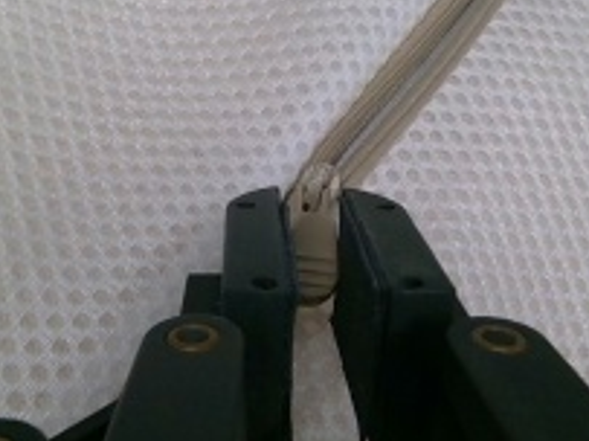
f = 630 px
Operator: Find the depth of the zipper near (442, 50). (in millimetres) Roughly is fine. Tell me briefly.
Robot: Roughly 142 millimeters.
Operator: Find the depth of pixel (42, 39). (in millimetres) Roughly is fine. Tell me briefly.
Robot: Roughly 129 millimeters.
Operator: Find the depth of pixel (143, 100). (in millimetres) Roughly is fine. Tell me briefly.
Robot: Roughly 131 millimeters.
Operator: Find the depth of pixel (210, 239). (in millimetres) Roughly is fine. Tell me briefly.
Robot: Roughly 115 millimeters.
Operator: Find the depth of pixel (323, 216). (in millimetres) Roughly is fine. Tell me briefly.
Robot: Roughly 105 millimeters.
